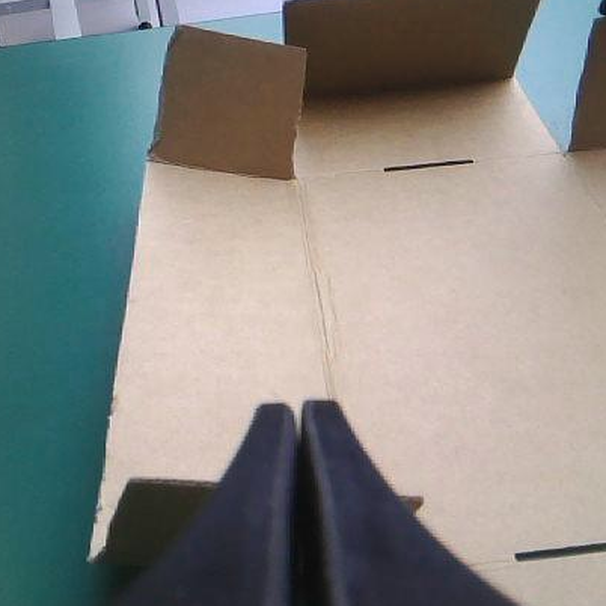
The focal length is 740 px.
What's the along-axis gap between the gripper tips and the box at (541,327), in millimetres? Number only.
234

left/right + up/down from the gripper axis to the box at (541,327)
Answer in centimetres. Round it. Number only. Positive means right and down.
12, 9

